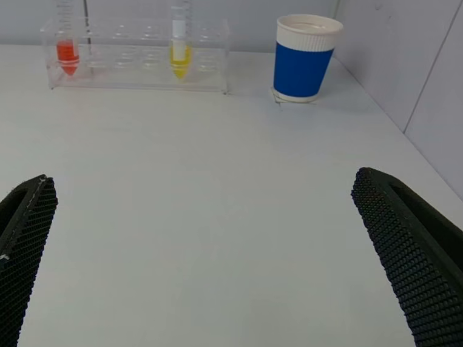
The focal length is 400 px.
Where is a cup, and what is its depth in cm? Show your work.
Position in the image: (301, 74)
Opposite edges: (305, 102), (310, 15)
Size in the image = sqrt((310 - 305)^2 + (102 - 15)^2) = 87 px
Actual size ≈ 11.1 cm
Depth = focal length * actual size / size in the image = 400 * 11.1 / 87 = 51.0 cm
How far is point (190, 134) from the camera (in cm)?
43.5
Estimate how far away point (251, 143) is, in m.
0.42
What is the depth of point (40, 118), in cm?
45.7
